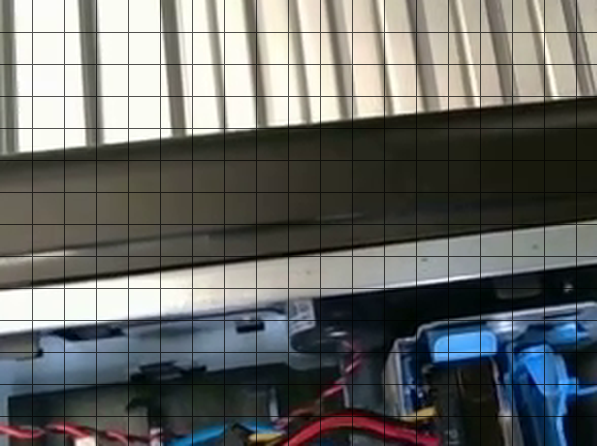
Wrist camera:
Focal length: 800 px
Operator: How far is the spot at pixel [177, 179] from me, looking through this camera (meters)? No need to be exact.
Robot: 0.20 m
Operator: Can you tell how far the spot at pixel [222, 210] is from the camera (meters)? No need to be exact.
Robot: 0.20 m
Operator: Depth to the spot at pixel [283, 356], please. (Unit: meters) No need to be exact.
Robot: 0.26 m
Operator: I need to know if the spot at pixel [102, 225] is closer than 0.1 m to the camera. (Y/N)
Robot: N
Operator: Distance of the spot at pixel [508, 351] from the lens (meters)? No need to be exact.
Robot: 0.23 m
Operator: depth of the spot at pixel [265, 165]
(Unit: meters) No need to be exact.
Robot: 0.20 m
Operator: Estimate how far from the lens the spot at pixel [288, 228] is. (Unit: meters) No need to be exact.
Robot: 0.20 m
